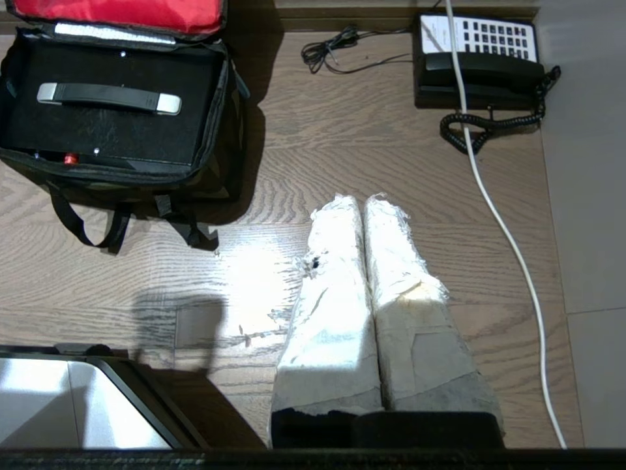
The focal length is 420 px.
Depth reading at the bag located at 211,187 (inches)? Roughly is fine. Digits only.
24

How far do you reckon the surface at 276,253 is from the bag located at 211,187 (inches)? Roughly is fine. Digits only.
6

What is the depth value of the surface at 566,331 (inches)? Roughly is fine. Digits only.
25

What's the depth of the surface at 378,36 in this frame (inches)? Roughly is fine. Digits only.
30

